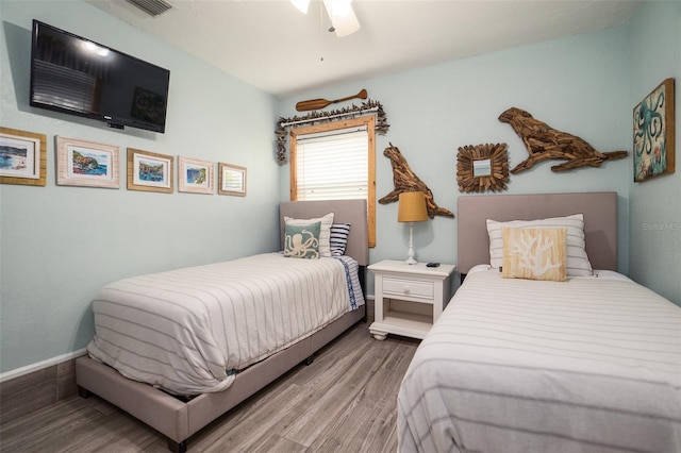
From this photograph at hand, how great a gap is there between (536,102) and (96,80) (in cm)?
330

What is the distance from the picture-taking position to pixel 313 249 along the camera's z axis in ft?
9.51

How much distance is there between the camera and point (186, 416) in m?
1.42

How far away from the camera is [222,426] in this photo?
1607 millimetres

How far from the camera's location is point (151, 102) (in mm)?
2289

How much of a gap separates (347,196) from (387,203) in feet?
1.59

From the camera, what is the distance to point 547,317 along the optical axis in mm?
1221

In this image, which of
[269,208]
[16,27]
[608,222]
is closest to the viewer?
[16,27]

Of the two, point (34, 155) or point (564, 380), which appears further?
point (34, 155)

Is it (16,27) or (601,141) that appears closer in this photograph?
(16,27)

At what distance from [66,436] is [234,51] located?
287cm

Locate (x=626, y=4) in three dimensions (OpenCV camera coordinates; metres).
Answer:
(1.93, -1.50, 2.05)

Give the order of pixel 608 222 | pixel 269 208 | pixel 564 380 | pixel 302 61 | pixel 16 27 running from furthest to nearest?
pixel 269 208 > pixel 302 61 > pixel 608 222 > pixel 16 27 > pixel 564 380

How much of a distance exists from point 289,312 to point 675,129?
2.44 meters

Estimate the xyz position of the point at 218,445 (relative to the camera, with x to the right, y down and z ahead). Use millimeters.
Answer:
(-593, 1064, 1479)

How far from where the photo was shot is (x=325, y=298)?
97.1 inches

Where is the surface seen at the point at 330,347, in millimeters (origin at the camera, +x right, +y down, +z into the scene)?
(-86, 1028, 2588)

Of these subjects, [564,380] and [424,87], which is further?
[424,87]

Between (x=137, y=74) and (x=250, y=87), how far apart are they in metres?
1.32

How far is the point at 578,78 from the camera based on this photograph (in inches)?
95.3

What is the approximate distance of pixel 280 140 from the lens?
3.69 metres

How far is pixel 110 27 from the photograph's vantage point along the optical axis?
7.02 feet

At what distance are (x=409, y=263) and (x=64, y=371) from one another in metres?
2.61
